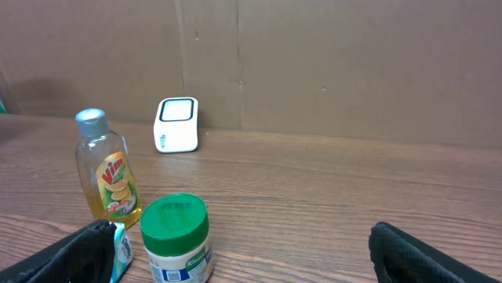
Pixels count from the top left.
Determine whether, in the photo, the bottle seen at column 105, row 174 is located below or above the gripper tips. above
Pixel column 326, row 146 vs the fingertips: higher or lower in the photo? higher
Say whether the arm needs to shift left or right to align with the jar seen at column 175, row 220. left
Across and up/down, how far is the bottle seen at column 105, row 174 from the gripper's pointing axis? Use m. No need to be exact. left: 0.17 m, down: 0.09 m
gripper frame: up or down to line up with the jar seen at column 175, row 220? down
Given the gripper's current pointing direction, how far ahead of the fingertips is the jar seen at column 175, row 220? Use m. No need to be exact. ~0.12 m
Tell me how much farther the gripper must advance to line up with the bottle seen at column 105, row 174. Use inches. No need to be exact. ~7 in
